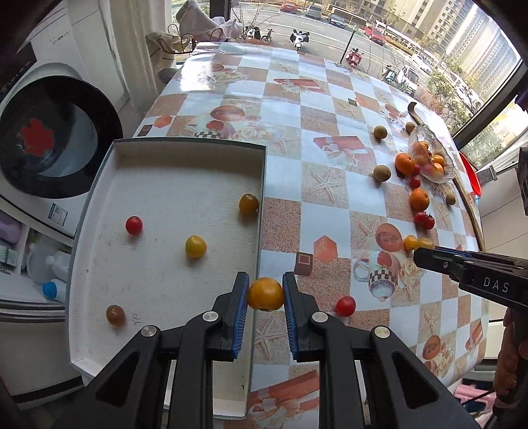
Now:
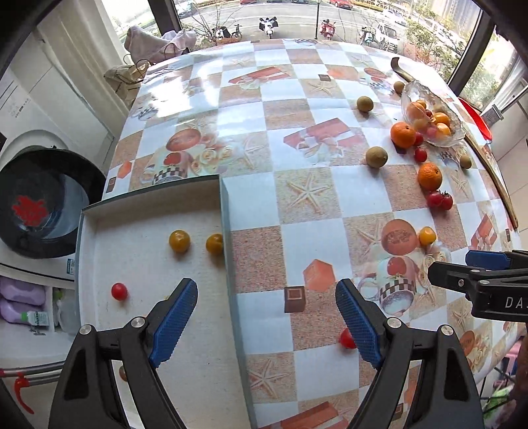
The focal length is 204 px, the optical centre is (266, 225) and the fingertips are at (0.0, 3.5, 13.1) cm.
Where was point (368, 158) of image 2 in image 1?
[375, 172]
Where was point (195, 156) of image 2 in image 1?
[237, 129]
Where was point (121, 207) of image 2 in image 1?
[157, 150]
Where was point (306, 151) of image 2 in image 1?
[329, 153]
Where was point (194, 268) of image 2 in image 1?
[220, 219]
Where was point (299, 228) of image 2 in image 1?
[315, 208]
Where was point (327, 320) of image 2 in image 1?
[326, 288]
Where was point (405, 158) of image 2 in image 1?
[402, 182]
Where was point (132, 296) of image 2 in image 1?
[145, 233]
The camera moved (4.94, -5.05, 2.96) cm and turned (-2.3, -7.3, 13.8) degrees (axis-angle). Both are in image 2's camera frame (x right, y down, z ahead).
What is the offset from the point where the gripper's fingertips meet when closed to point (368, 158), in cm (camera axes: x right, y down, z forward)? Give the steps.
Match in image 1: (375, 172)
Lens distortion: too large to triangulate
Estimated depth ≈ 20.8 cm
Right of the camera ≈ 12.0 cm
Down from the camera ≈ -7.9 cm
Offset = (right, down, depth) - fingertips = (12.0, -7.9, 20.8) - (0.0, 3.5, 13.1) = (12.0, -11.4, 7.7) cm
Between the fingers? no
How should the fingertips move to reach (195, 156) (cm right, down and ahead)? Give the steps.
Match in image 1: (237, 129)
Lens distortion: small
Corrected for the turn = (237, 129) rotated by (2.3, 7.3, -13.8) degrees = (240, 127)
Disparity in x = 240 - 195 = 45 px
Pixels from centre = 240 - 266 = -26 px
Depth = (focal length · move right - pixels from centre · move ahead) / disparity = (204 · 4.94 - (-26) · 2.96) / 45 = (1007.76 - (-76.96)) / 45 = 1084.72 / 45 = 24.1 cm
Right of the camera ≈ -9.1 cm
Down from the camera ≈ -8.9 cm
Offset = (right, down, depth) - fingertips = (-9.1, -8.9, 24.1) - (0.0, 3.5, 13.1) = (-9.1, -12.4, 11.0) cm
Between the fingers? no
